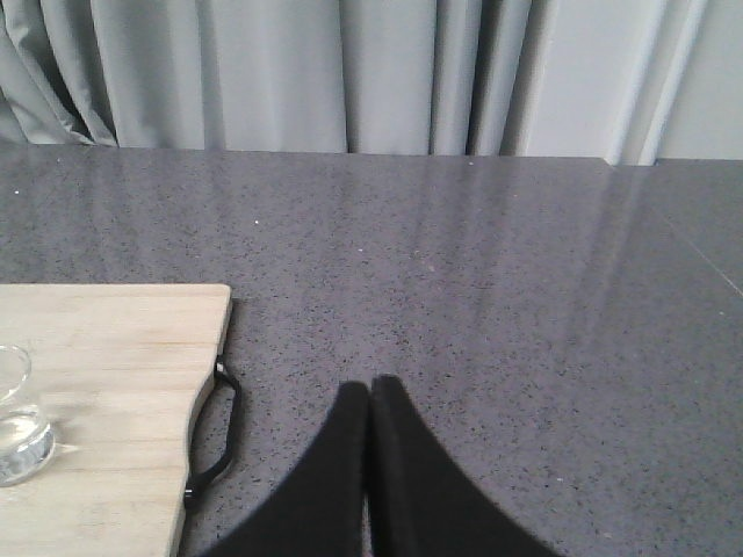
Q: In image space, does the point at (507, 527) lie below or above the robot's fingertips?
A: below
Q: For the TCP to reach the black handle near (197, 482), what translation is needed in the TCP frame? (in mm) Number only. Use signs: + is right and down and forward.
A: [-96, 151, 156]
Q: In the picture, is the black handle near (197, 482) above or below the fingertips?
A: below
